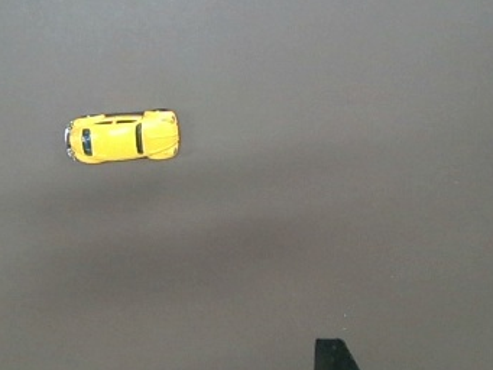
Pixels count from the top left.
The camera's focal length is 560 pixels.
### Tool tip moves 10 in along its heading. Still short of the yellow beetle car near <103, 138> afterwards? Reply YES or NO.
YES

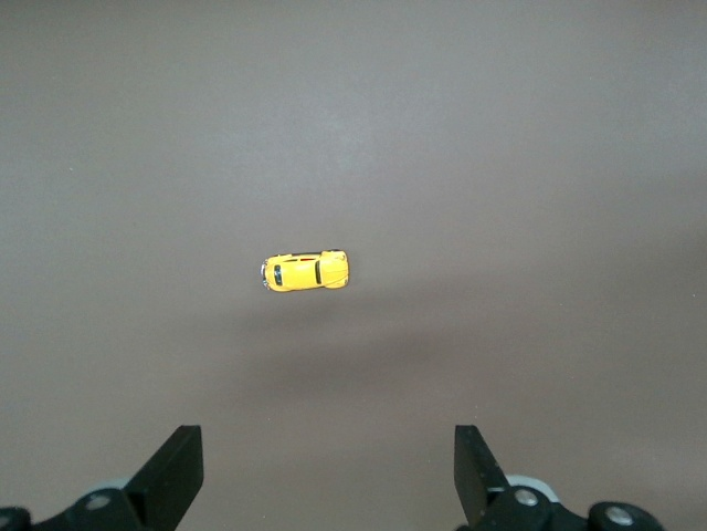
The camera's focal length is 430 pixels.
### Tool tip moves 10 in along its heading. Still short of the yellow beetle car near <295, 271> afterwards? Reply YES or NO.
YES

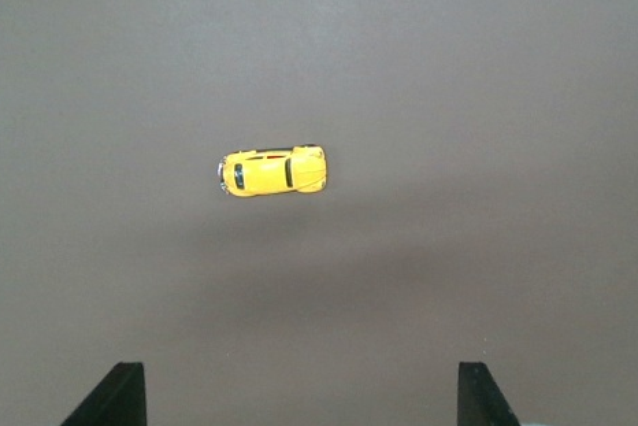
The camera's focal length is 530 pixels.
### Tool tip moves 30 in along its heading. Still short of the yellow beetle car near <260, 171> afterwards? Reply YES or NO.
NO

